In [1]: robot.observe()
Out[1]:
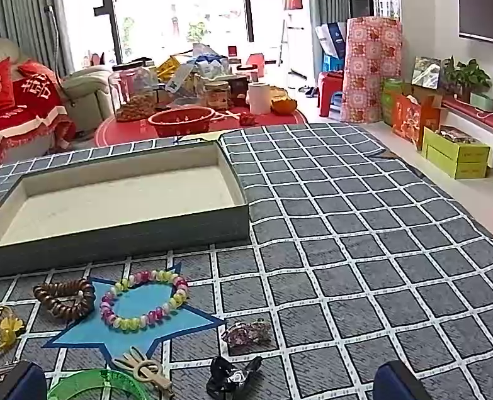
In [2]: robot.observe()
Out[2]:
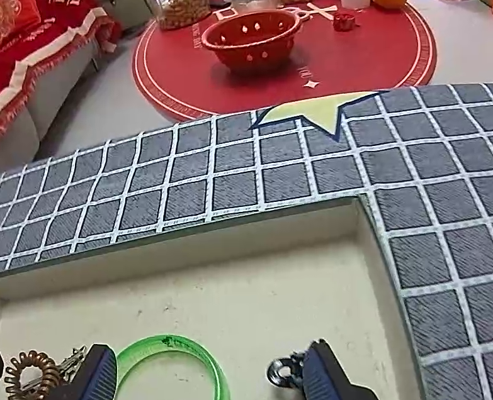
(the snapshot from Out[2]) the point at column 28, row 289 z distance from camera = 25.5 centimetres.
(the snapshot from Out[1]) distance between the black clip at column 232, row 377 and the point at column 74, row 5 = 416.8 centimetres.
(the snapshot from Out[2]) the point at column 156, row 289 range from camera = 24.3 centimetres.
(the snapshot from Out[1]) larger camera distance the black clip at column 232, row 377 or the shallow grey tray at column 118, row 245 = The shallow grey tray.
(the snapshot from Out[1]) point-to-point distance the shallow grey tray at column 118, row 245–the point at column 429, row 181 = 38.5 centimetres.
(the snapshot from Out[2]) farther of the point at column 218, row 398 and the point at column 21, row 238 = The point at column 21, row 238.
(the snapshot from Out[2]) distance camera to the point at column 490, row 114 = 29.6 centimetres.
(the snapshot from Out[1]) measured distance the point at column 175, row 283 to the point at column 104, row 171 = 27.3 centimetres.
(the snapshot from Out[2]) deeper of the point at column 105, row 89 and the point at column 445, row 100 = The point at column 105, row 89.
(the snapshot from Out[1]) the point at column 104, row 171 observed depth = 51.0 centimetres.
